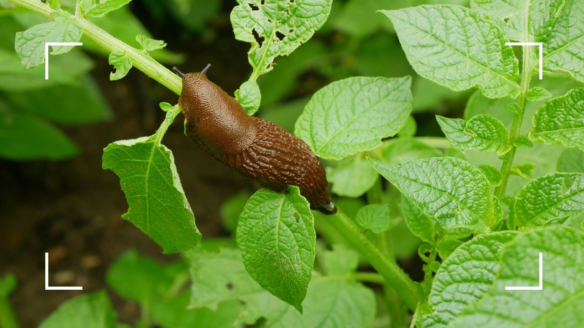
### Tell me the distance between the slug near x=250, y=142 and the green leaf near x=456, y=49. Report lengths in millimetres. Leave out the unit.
81

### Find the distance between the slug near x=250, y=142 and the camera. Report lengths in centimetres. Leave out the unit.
30.0

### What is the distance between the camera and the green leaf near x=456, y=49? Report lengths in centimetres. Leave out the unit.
30.2

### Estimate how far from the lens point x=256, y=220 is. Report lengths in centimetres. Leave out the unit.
30.5

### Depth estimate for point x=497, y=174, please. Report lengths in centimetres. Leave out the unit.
30.3

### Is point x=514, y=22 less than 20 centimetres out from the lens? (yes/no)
No.

